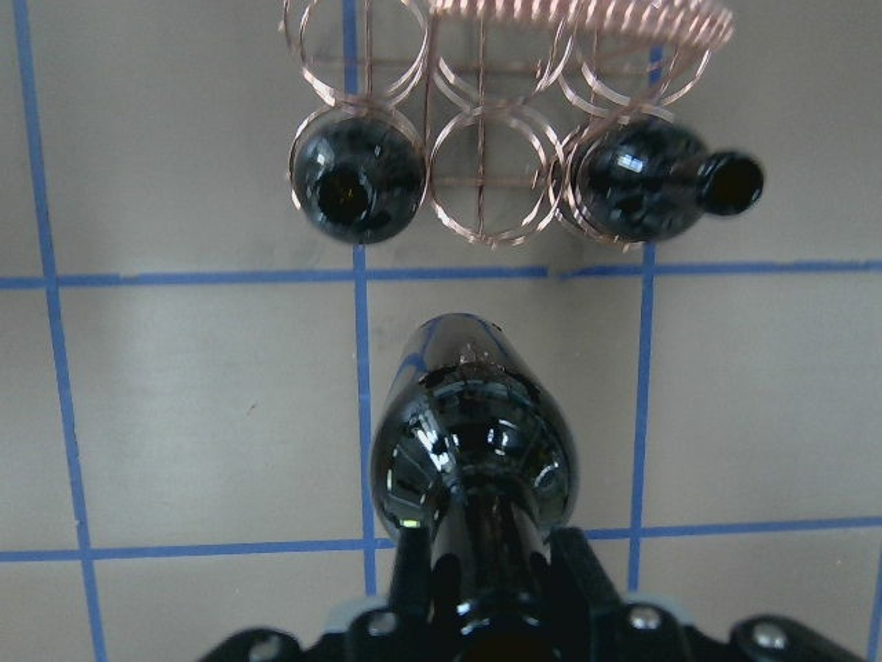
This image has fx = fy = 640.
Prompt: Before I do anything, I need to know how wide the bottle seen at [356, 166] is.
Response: 7.1 cm.

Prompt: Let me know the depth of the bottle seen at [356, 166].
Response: 25.2 cm.

